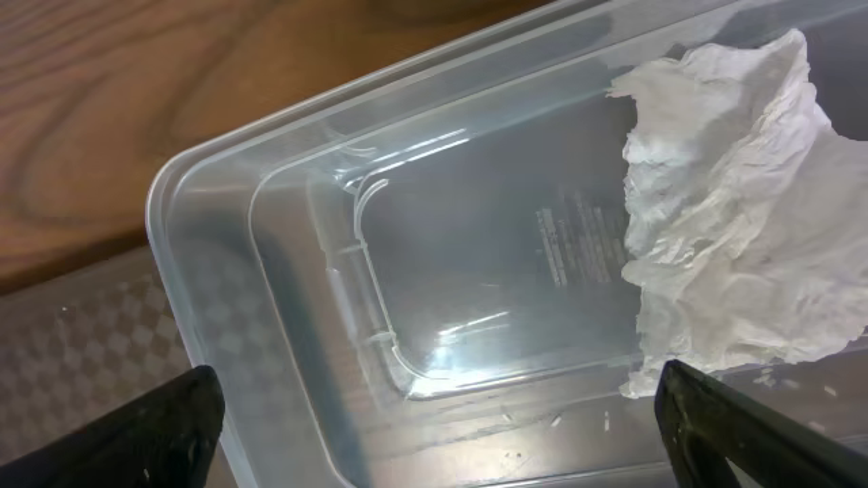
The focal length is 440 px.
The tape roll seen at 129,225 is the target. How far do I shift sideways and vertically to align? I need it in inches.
no tape roll visible

